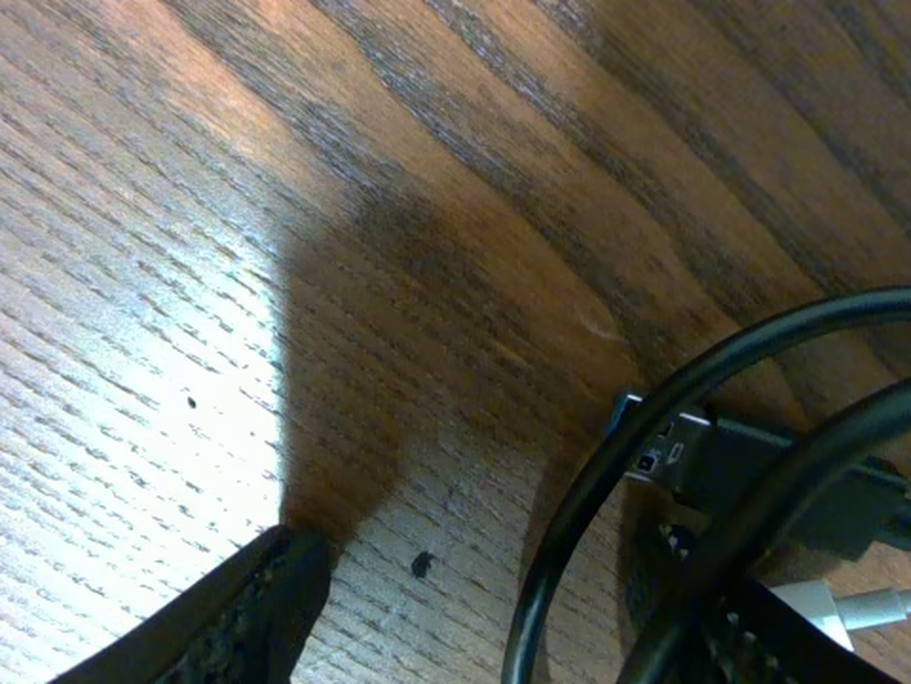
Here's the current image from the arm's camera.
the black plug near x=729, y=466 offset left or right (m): 0.04 right
